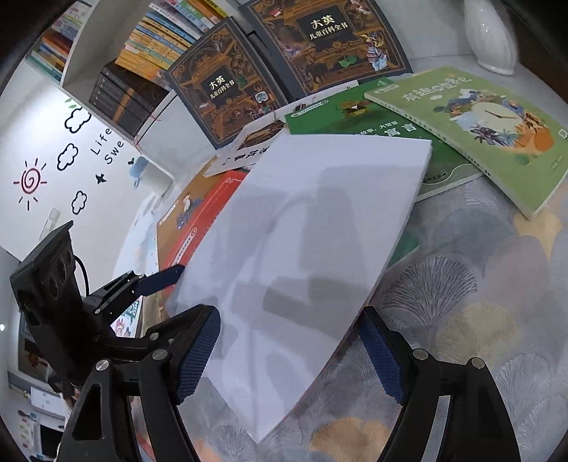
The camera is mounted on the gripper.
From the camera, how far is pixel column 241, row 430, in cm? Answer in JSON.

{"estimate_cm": 12.8}

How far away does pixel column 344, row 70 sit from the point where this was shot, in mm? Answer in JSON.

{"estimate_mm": 242}

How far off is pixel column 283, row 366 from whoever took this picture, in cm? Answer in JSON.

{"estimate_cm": 11.6}

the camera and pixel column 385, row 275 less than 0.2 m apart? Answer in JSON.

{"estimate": true}

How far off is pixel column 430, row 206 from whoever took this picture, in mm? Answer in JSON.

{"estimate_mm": 124}

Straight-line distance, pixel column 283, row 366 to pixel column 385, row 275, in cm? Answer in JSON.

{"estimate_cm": 8.2}

